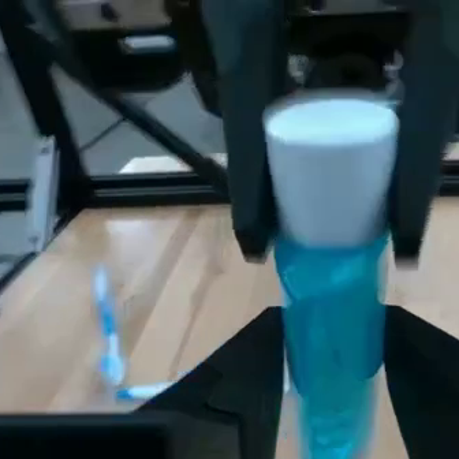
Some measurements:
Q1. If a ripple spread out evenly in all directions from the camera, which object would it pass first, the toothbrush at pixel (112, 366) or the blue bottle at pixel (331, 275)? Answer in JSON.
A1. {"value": "the blue bottle"}

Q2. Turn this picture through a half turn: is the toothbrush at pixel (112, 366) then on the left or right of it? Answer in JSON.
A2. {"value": "right"}

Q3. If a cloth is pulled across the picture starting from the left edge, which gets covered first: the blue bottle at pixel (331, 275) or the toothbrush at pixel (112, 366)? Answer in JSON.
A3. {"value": "the toothbrush"}

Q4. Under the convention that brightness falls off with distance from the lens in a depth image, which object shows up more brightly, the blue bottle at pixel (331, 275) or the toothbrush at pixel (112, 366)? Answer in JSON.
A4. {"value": "the blue bottle"}

